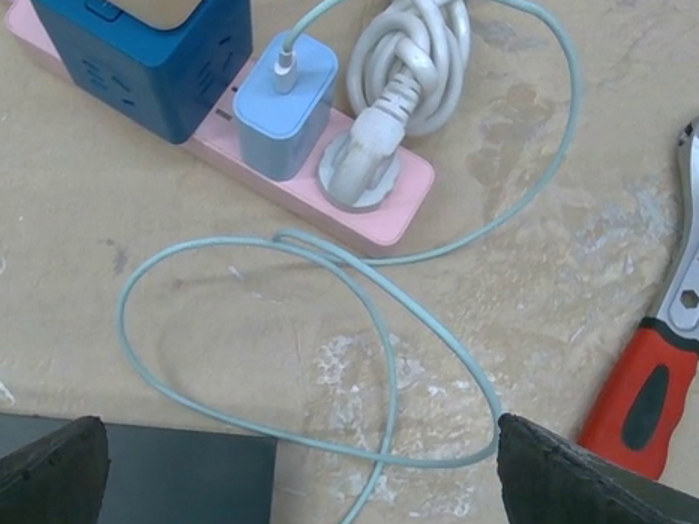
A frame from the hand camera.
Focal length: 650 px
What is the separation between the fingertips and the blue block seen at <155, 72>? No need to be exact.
Straight-line range from the fingertips to the blue block seen at <155, 72>: 15 centimetres.
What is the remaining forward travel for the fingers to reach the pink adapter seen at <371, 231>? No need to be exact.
Moving straight along its axis, the tool tip reaches the level of the pink adapter seen at <371, 231> after 13 centimetres.
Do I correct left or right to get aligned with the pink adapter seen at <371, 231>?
In this image, the pink adapter seen at <371, 231> sits on the gripper's right.
